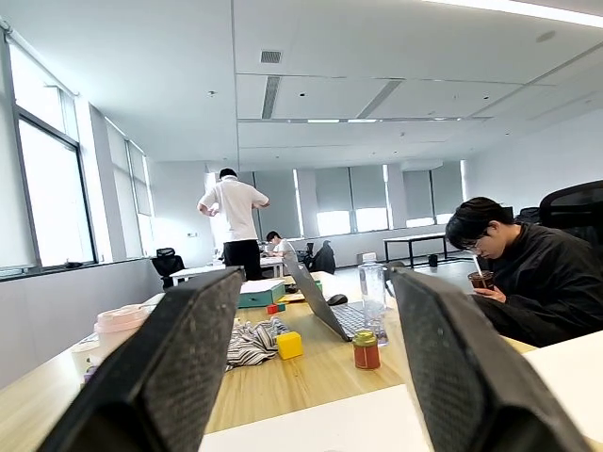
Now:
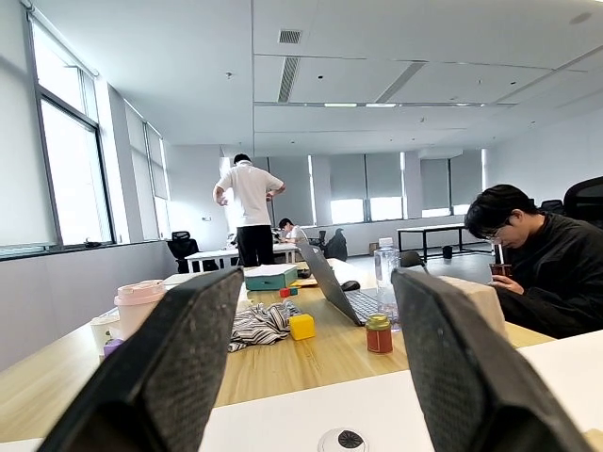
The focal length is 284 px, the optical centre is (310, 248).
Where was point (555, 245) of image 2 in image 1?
[532, 253]
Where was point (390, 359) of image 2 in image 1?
[378, 375]
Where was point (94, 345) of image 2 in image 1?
[75, 372]
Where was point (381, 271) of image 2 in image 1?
[366, 286]
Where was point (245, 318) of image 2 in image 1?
[232, 339]
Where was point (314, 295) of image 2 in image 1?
[302, 310]
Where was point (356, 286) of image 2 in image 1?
[344, 300]
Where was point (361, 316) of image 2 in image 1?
[348, 332]
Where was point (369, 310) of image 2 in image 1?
[357, 324]
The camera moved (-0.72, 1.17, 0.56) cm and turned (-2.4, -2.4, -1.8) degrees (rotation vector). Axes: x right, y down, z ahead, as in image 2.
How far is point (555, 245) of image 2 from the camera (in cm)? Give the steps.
Match in image 1: (532, 253)
Lens distortion: small
Corrected for the turn = (532, 253) rotated by (2.4, 2.4, 1.8) degrees = (552, 248)
Parallax in x = 552 − 555 = -3 px, too small to triangulate
Estimated depth ≈ 96.2 cm
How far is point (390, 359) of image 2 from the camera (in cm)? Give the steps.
Match in image 1: (378, 375)
Lens distortion: small
Corrected for the turn = (378, 375) rotated by (2.4, 2.4, 1.8) degrees = (386, 364)
Parallax in y = 364 − 359 = 5 px, too small to triangulate
Estimated depth ≈ 54.0 cm
